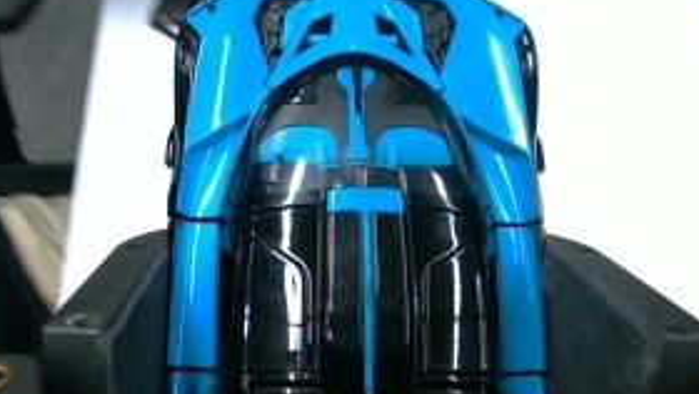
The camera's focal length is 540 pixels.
From where this photo was taken, how far away is the surface at x=687, y=168? Reply in plain English.
The depth is 0.419 m.
What is the distance between the surface at x=223, y=322 and the surface at x=56, y=110, measured point to point? Reply in plain English.
Around 1.217 m.
From the camera's point of view, which is nearer: the car at x=355, y=210 or the surface at x=56, y=110? Reply in plain English.
The closer one is the car at x=355, y=210.
